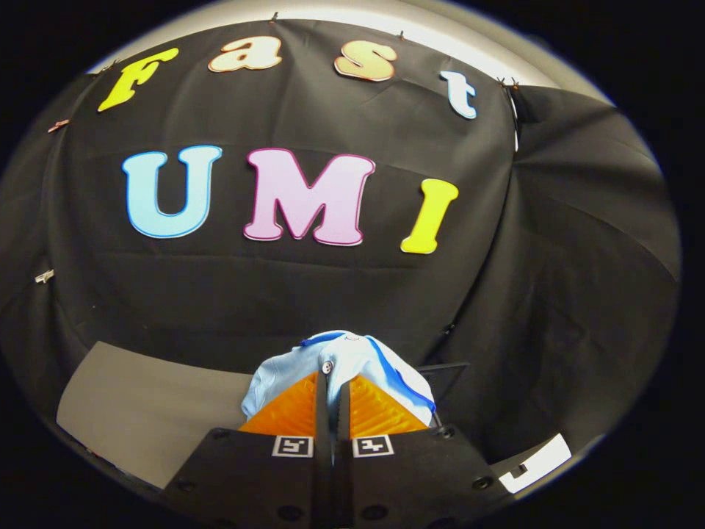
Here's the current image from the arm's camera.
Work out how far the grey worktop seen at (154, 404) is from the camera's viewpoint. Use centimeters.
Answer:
~21.5 centimeters
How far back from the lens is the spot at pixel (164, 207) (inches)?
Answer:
~20.9 inches
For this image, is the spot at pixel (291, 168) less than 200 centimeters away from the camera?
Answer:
yes
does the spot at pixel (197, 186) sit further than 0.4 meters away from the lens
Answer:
yes
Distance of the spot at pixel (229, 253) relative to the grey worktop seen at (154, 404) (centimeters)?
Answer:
~53.1 centimeters
